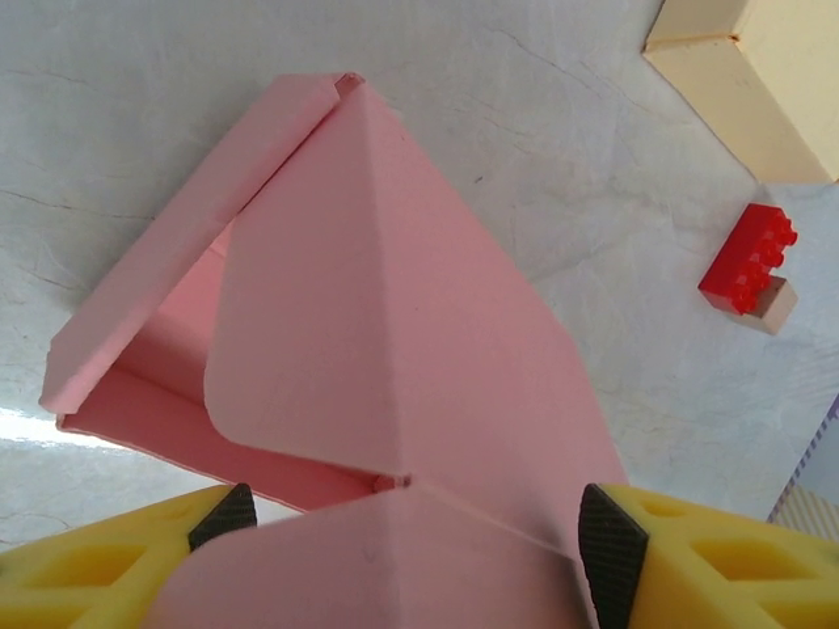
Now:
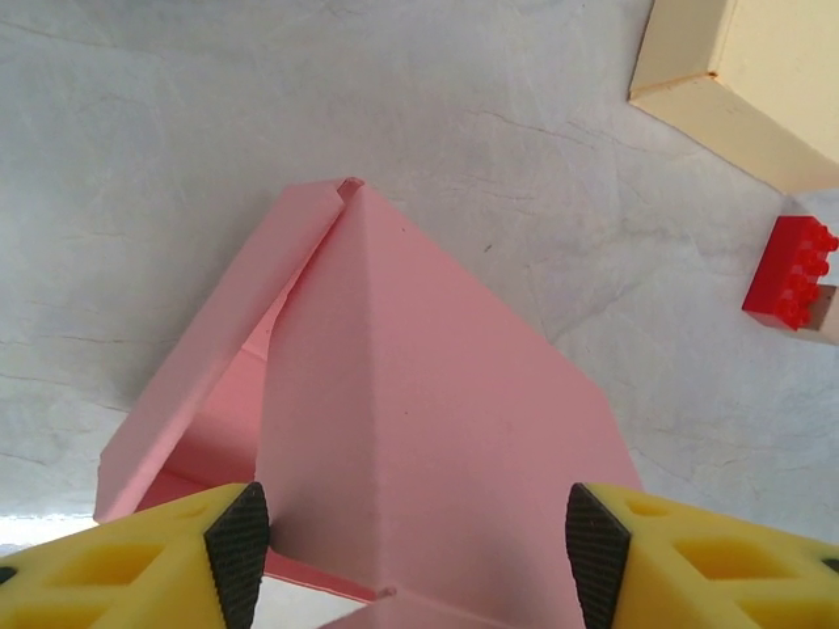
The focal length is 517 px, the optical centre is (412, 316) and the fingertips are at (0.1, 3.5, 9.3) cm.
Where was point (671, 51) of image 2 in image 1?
[698, 6]
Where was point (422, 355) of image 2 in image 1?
[425, 265]
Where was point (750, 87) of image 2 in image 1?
[764, 60]
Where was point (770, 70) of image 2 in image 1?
[786, 46]
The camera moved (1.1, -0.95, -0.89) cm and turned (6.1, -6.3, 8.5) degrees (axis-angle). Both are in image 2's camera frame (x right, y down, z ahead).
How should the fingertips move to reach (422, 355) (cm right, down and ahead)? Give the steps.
Same point in image 1: (425, 265)
Lens distortion: small
Corrected for the turn = (425, 265) rotated by (-6.1, 6.3, -8.5) degrees = (478, 314)
Disparity in x = 478 - 422 = 56 px
Pixels from centre = 478 - 412 = 66 px
Depth = (focal length * move right - pixels from centre * move ahead) / disparity = (517 * 1.1 - 66 * (-0.89)) / 56 = (568.7 - (-58.74)) / 56 = 627.44 / 56 = 11.2 cm
Right of the camera = (x - centre x) * depth / focal length = (422 - 412) * 11.2 / 517 = 0.2 cm
Down from the camera = (y - centre y) * depth / focal length = (355 - 316) * 11.2 / 517 = 0.8 cm
Offset = (right, down, depth) - fingertips = (0.2, 0.8, 11.2) - (0.1, 3.5, 9.3) = (0.1, -2.7, 1.9) cm
Is that point where the fingertips would close? no
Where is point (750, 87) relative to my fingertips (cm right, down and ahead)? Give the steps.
Same point in image 1: (764, 60)
Lens distortion: small
Corrected for the turn = (764, 60) rotated by (-6.1, 6.3, -8.5) degrees = (792, 54)
Disparity in x = 792 - 750 = 42 px
Pixels from centre = 792 - 412 = 380 px
Depth = (focal length * move right - pixels from centre * move ahead) / disparity = (517 * 1.1 - 380 * (-0.89)) / 42 = (568.7 - (-338.2)) / 42 = 906.9 / 42 = 21.6 cm
Right of the camera: about 14.4 cm
Down from the camera: about -9.7 cm
Offset = (right, down, depth) - fingertips = (14.4, -9.7, 21.6) - (0.1, 3.5, 9.3) = (14.3, -13.2, 12.3) cm
Is that point where the fingertips would close? no
